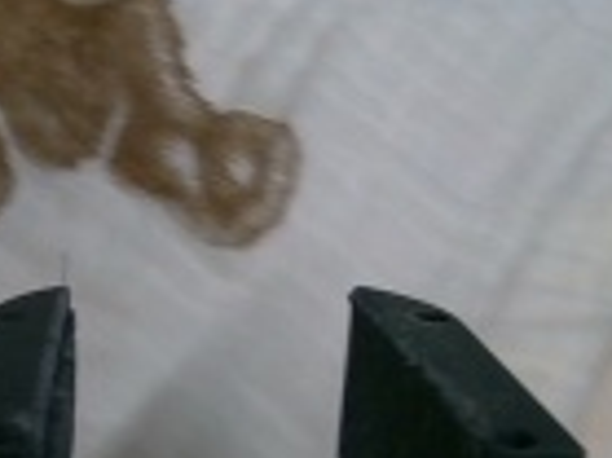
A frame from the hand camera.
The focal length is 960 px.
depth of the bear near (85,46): 15.5 cm
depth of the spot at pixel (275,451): 13.5 cm
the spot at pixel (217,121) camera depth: 15.6 cm
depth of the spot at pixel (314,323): 14.5 cm
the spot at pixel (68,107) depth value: 14.9 cm
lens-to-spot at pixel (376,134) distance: 16.3 cm
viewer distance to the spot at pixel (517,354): 15.2 cm
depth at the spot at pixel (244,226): 14.9 cm
